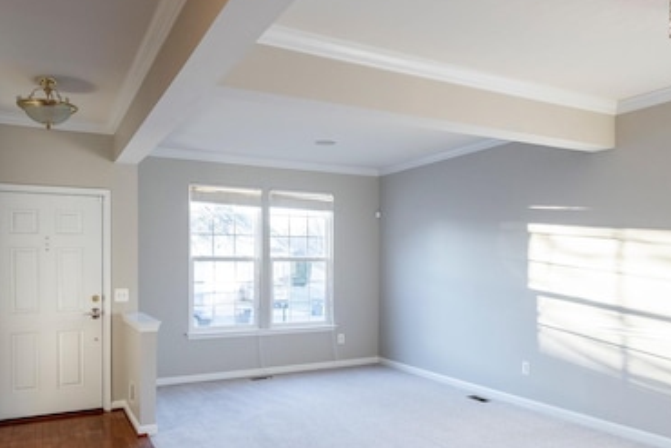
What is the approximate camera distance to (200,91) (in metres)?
3.10

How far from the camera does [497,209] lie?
5520 millimetres

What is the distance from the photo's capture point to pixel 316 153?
6.43m

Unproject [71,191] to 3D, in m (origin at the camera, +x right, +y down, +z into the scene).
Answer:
(-2.29, -0.27, 5.07)

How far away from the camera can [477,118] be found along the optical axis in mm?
3871

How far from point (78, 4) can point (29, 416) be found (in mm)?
3610

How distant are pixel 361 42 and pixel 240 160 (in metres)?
3.46

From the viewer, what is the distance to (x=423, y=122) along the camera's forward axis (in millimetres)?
3781

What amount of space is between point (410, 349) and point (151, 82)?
4469 millimetres

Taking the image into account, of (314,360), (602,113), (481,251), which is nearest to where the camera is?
(602,113)

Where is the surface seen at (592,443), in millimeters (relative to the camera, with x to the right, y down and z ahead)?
(1933, 1652, 4030)

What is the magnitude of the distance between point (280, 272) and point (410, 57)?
3838 millimetres

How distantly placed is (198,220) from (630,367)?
14.9ft

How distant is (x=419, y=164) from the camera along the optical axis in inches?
263

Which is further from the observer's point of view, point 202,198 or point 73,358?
point 202,198

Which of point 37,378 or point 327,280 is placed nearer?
point 37,378

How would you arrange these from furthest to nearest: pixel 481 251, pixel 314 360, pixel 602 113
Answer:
pixel 314 360 → pixel 481 251 → pixel 602 113

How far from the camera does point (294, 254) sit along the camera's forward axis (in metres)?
6.93

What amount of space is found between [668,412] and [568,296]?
1.19m

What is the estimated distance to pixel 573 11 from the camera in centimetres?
290

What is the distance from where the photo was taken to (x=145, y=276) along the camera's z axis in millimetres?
6084

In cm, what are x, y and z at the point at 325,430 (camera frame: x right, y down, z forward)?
(-8, 166, 440)

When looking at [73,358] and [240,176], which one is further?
[240,176]
